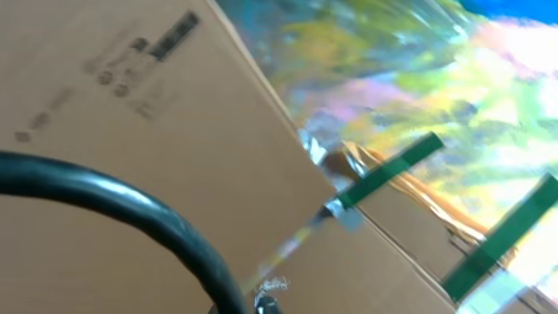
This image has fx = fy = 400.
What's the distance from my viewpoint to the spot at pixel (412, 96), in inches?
42.1

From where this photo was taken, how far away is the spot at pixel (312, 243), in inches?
38.2

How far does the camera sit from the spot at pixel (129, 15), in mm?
390

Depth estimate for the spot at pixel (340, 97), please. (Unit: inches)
45.2

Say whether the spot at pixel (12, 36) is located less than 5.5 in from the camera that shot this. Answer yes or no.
No

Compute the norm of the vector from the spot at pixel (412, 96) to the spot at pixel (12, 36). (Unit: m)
0.936

